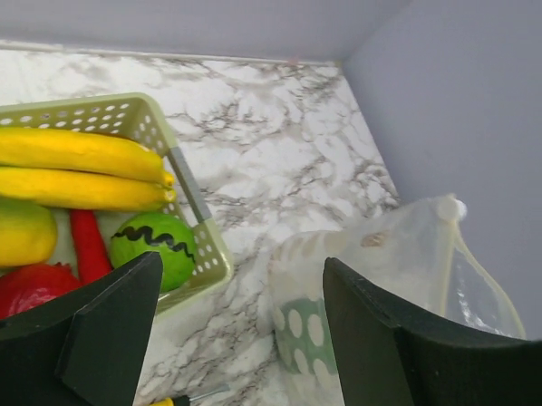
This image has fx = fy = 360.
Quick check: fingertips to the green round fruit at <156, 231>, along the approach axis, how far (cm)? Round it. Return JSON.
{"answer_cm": 12}
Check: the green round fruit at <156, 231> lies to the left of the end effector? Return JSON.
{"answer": true}
